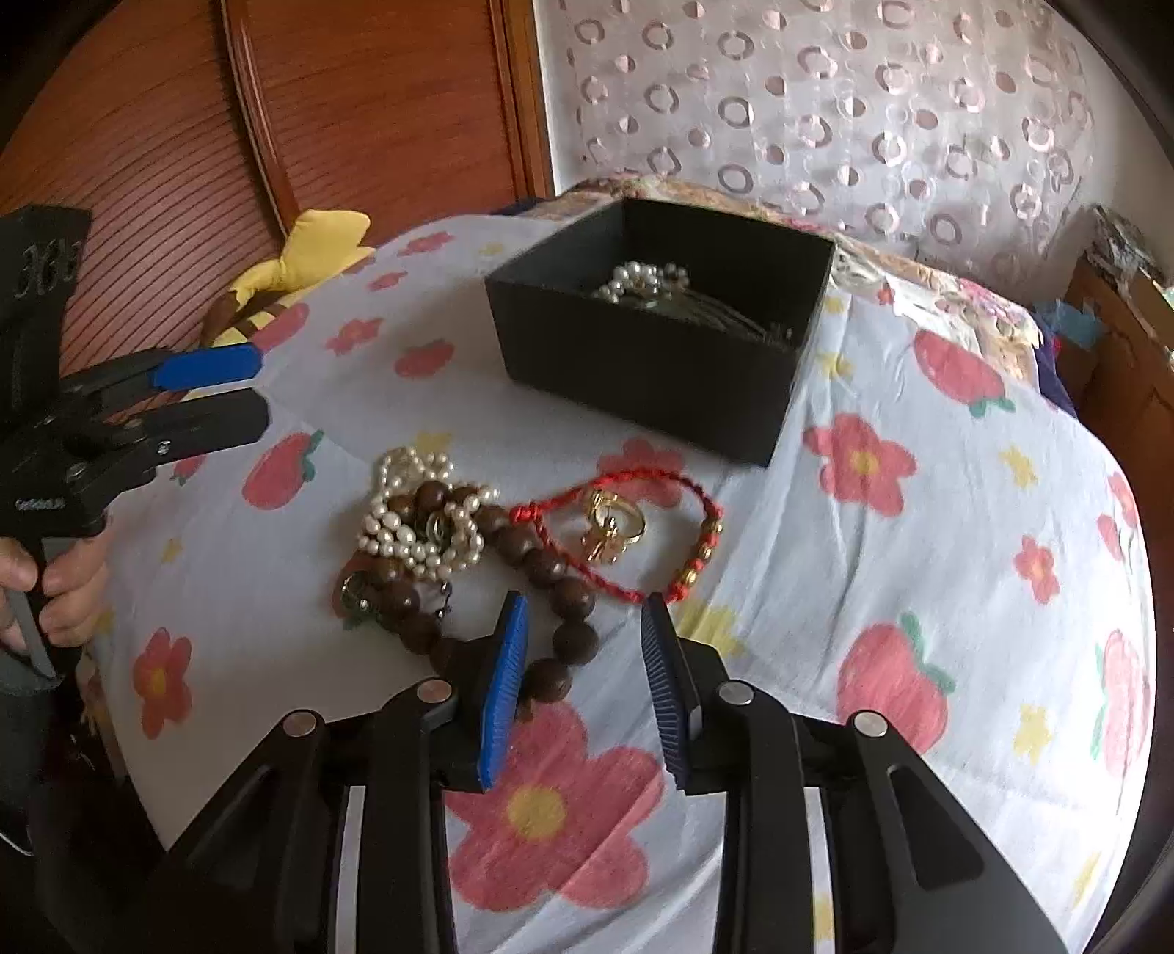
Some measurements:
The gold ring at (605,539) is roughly 20 mm across.
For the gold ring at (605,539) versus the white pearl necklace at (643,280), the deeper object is the white pearl necklace.
